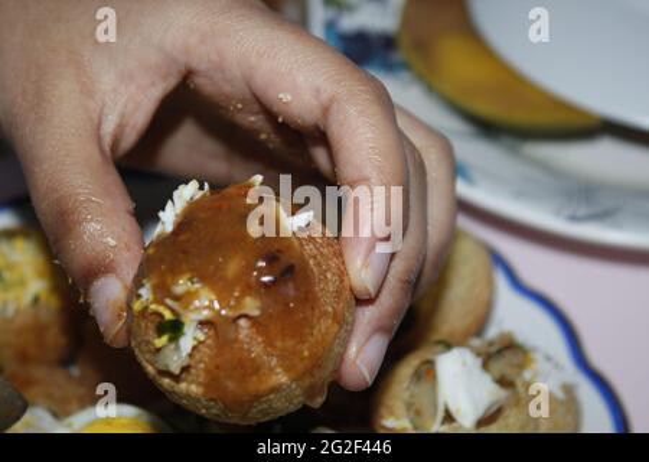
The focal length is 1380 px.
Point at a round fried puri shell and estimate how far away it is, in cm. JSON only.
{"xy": [276, 391], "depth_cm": 28.8}
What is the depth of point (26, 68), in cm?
33.6
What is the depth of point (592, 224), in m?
0.421
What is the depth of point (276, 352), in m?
0.286
